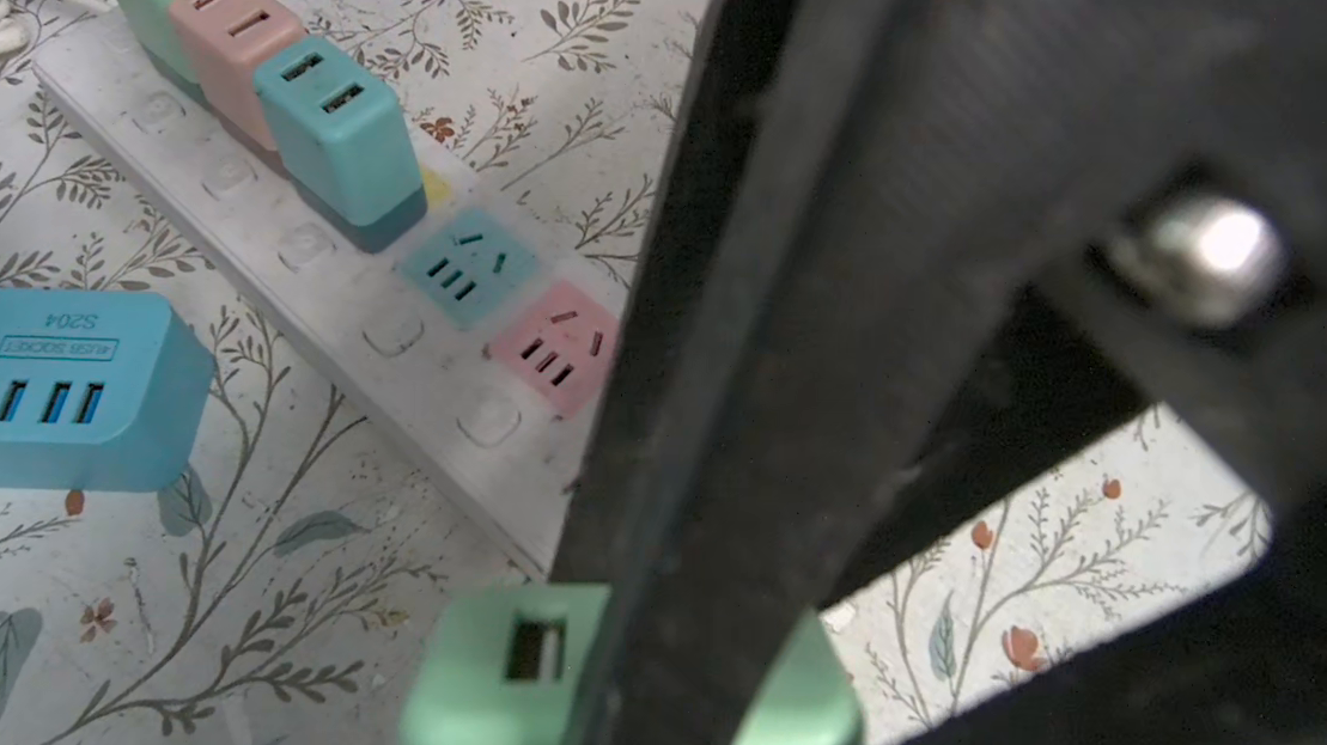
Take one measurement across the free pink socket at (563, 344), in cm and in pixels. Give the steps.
Actual size ≈ 3.2 cm
Opposite edges: (530, 384), (599, 303)
Apparent size = √((599 - 530)² + (384 - 303)²) = 106 px
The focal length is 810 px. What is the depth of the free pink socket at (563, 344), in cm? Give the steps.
Distance from the camera = focal length · actual size / apparent size = 810 · 3.2 / 106 = 24.5 cm
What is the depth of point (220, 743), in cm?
21.5
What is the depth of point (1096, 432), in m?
0.094
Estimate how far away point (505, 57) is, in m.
0.347
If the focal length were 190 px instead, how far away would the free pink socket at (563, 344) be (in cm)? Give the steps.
Distance from the camera = focal length · actual size / apparent size = 190 · 3.2 / 106 = 5.7 cm
